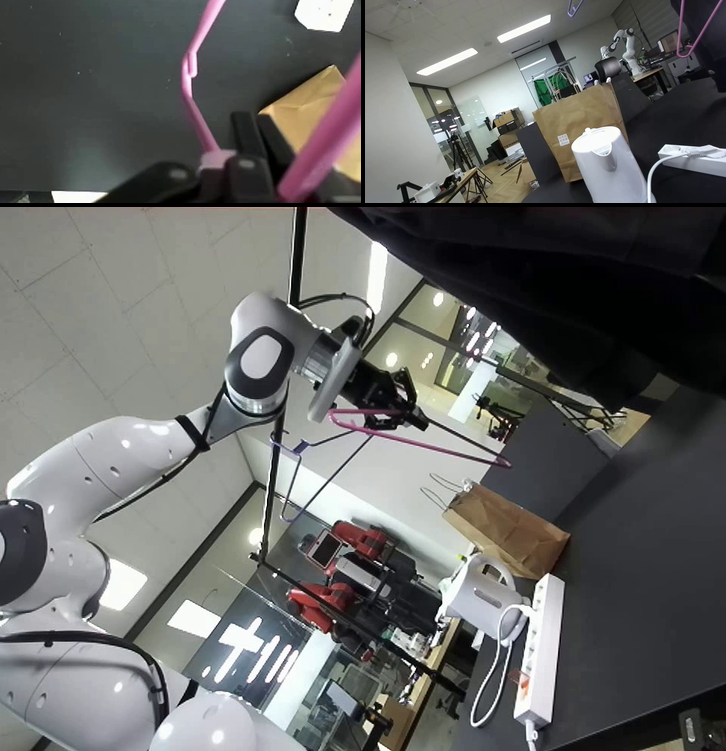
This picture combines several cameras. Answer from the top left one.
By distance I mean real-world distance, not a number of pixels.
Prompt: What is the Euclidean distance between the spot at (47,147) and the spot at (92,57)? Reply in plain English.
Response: They're about 0.157 m apart.

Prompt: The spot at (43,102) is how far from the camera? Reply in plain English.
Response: Somewhere near 0.629 m.

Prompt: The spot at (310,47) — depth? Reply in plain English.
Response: I'd say 0.667 m.

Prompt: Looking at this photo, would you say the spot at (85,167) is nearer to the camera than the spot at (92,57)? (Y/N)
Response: N

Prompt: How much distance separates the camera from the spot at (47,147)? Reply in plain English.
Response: 0.675 m from the camera.

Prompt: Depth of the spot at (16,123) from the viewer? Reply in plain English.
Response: It's roughly 0.639 m from the lens.

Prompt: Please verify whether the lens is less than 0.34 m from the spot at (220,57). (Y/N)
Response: N

